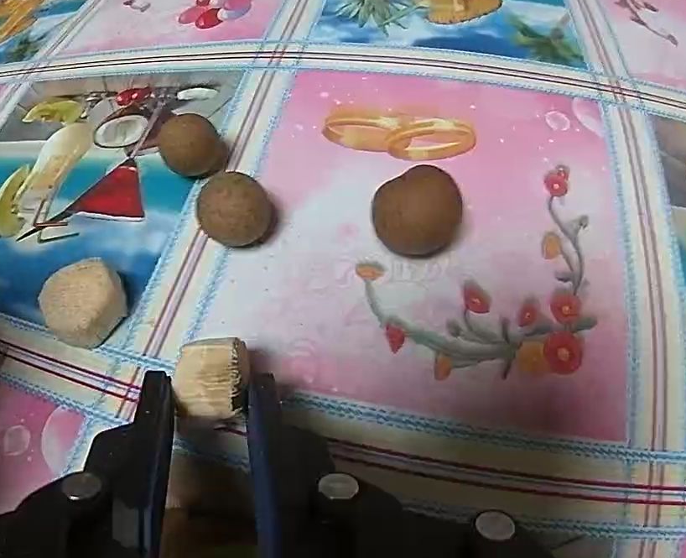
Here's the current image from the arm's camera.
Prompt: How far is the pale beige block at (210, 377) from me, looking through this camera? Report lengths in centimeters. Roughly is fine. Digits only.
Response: 10

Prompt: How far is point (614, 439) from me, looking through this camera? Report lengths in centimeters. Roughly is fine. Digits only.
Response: 11

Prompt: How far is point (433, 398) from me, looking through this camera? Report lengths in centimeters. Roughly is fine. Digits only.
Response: 12

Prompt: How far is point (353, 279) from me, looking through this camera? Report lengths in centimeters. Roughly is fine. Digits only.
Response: 14

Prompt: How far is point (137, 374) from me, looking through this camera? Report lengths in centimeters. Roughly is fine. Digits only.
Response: 13

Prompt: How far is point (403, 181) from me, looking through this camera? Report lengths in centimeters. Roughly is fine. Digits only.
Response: 14

